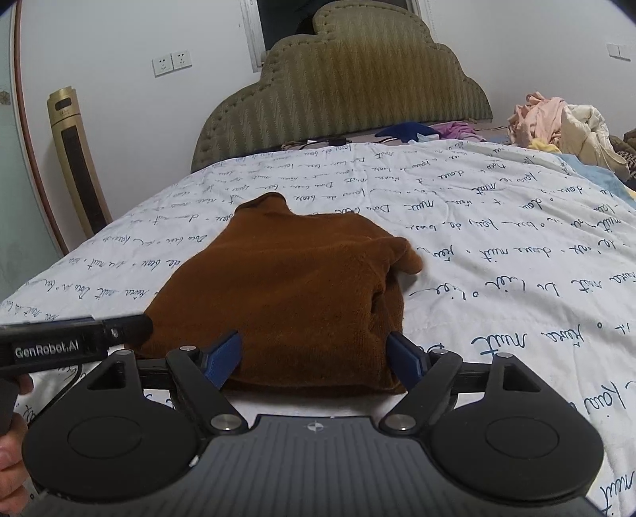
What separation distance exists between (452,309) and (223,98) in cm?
132.5

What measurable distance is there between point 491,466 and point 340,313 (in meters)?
0.133

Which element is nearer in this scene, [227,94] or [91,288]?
[91,288]

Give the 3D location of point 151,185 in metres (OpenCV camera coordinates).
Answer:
(-0.749, -0.363, 1.146)

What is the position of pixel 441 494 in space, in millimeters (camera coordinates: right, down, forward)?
(21, 38, 36)

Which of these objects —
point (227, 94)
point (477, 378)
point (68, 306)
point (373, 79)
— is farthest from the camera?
point (373, 79)

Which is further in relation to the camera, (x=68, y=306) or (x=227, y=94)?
(x=227, y=94)

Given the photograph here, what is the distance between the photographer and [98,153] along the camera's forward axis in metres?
0.965

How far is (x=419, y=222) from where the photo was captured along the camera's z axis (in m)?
0.363

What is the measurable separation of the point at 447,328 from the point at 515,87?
236.5 centimetres

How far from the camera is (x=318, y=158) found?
0.688m

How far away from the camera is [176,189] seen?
2.263ft

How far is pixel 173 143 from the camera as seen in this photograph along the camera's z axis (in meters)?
1.120

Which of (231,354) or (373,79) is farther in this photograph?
(373,79)

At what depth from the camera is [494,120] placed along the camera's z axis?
1.867m

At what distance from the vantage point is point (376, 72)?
1.338m

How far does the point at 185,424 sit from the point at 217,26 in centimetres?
151.1

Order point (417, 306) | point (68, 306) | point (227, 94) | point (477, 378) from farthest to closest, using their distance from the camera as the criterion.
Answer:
point (227, 94) > point (68, 306) > point (417, 306) > point (477, 378)

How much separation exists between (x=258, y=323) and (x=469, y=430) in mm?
148

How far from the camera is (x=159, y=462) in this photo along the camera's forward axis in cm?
4.0

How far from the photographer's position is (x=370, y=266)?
19.4 cm

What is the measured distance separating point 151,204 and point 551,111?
1.377 meters

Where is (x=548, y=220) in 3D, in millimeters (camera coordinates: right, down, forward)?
(316, -62, 315)
